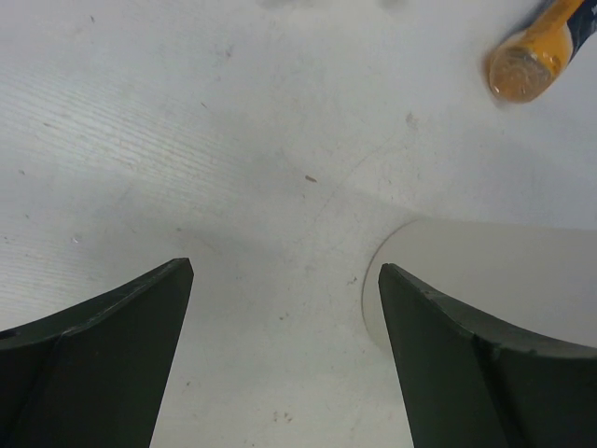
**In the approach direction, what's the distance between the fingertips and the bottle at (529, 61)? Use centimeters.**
Around 28.1 centimeters.

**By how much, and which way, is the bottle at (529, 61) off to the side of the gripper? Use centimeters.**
Right 23.4 centimeters.

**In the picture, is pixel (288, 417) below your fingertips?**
Yes.

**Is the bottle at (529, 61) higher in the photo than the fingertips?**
Yes.

